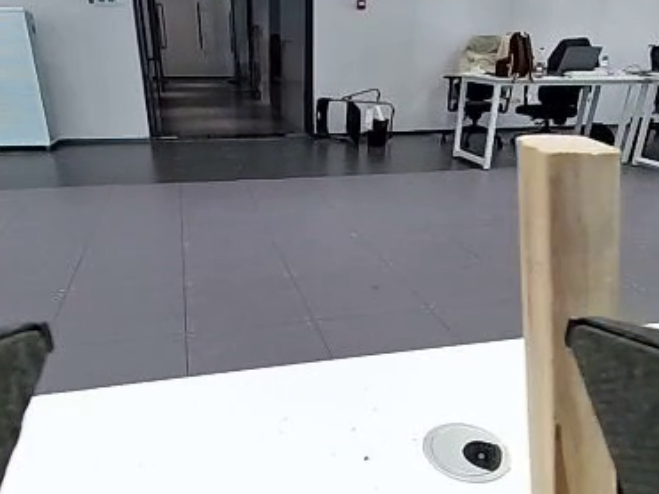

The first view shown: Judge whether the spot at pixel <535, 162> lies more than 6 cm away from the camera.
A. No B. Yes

B.

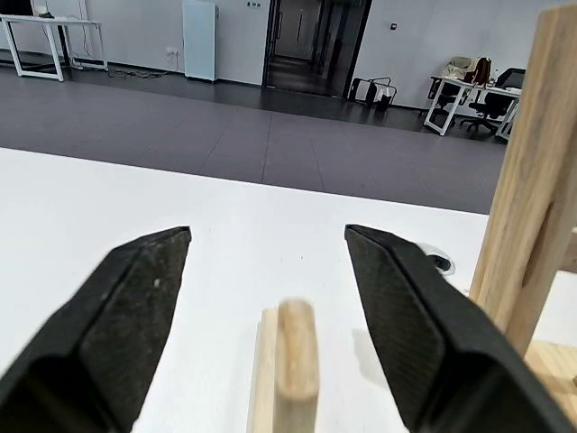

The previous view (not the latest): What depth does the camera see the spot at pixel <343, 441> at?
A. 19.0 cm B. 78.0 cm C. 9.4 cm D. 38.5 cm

D.

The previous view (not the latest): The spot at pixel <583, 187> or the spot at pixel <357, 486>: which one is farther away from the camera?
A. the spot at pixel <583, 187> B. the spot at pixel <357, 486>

B.

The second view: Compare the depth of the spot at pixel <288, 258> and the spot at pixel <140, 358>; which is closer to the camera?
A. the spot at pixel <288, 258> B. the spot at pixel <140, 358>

B.

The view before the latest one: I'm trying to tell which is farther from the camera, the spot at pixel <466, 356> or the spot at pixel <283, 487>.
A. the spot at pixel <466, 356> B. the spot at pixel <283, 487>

A.

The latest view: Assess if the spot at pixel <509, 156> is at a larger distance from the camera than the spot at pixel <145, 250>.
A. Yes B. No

A.

